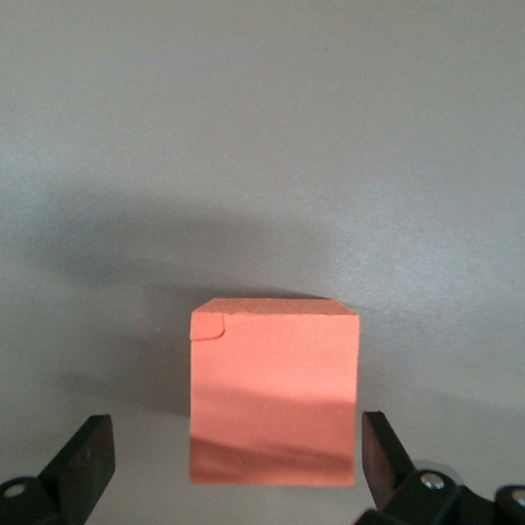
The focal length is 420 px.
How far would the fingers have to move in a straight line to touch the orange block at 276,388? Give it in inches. My estimate: 1.0in.
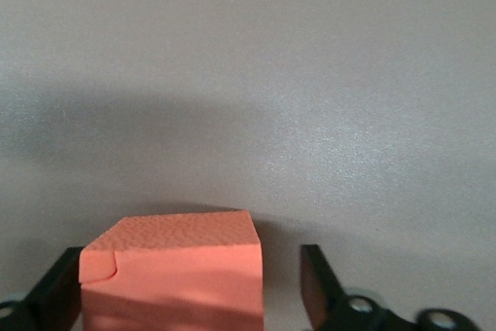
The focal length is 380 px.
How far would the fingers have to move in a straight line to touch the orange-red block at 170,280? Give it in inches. My estimate: 1.8in.
